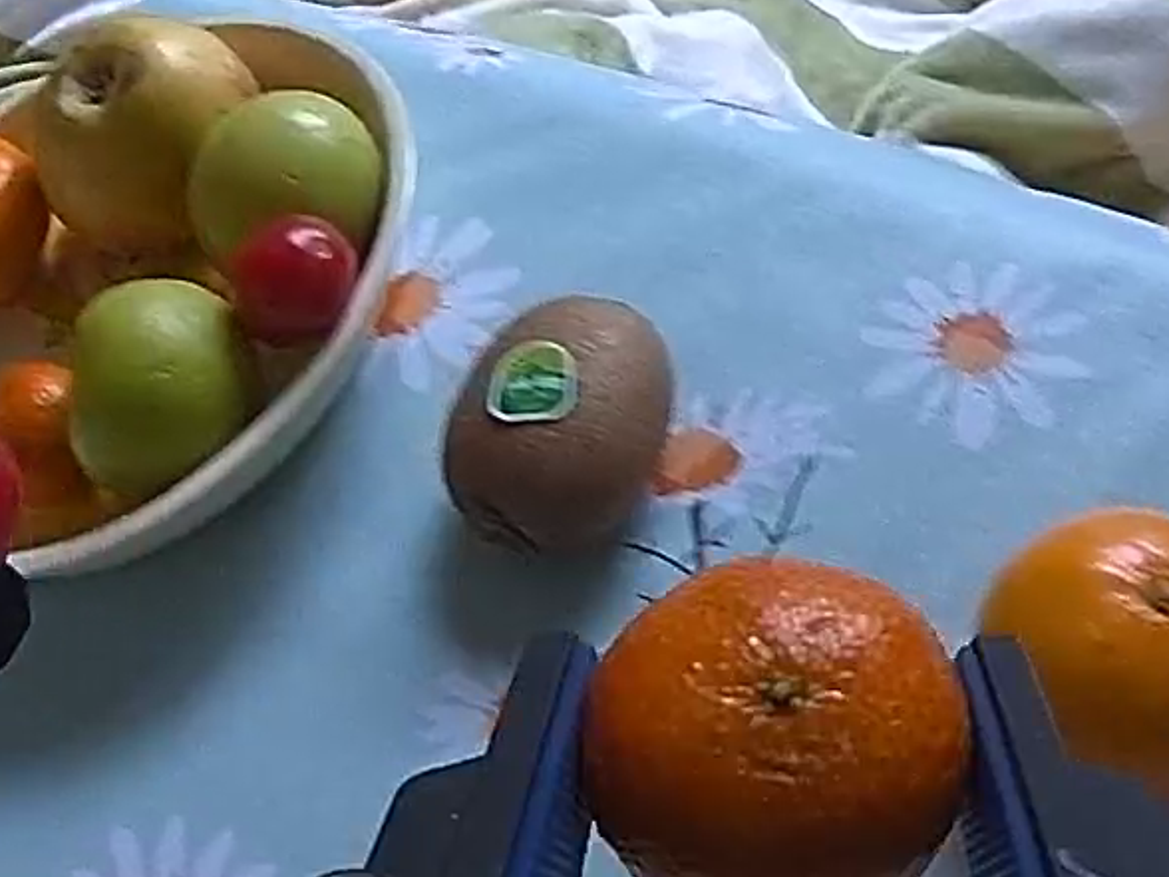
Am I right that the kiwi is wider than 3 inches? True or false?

false

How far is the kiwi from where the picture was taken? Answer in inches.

10.0 inches

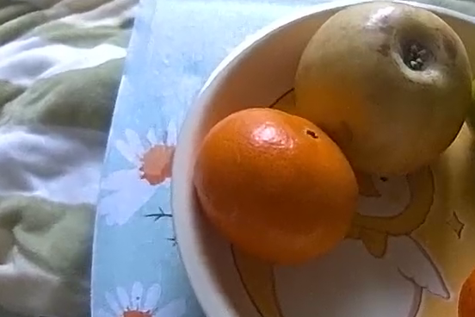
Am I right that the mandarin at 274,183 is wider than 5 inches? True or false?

false

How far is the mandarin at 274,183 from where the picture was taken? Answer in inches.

6.4 inches

